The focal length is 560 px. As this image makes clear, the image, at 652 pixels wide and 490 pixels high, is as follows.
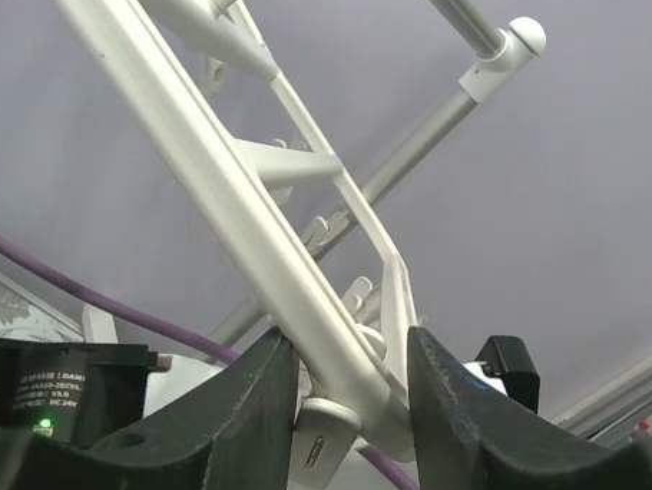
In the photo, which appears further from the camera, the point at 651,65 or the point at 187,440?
the point at 651,65

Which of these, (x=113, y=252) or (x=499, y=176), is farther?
(x=113, y=252)

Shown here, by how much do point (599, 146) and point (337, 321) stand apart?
18.19 inches

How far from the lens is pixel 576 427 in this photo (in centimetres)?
62.7

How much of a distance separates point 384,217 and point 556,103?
0.636 ft

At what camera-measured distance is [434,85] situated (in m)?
0.504

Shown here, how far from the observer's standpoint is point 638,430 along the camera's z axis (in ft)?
1.936

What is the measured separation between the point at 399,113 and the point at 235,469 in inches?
18.82

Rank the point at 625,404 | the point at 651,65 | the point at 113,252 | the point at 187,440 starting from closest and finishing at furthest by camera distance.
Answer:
the point at 187,440
the point at 651,65
the point at 625,404
the point at 113,252

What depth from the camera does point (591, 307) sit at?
0.583 meters

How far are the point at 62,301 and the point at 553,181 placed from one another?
57.3 centimetres

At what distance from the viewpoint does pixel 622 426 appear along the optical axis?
1.962ft

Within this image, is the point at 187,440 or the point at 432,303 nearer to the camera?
the point at 187,440

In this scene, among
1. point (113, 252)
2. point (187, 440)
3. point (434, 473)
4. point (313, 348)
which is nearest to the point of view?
point (187, 440)

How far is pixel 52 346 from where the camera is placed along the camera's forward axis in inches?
9.99

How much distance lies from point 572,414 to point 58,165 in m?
0.645

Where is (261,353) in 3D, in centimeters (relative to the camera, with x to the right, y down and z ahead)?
(-1.4, 2.3, 12.0)

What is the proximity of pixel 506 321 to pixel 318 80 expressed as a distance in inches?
12.84

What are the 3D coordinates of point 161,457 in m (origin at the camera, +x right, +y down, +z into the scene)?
(-0.018, 0.024, 0.062)

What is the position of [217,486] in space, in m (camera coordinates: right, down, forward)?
(-0.013, 0.030, 0.068)

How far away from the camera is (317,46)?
51.0cm

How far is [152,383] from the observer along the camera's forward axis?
0.249 metres

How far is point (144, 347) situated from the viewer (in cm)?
26.0
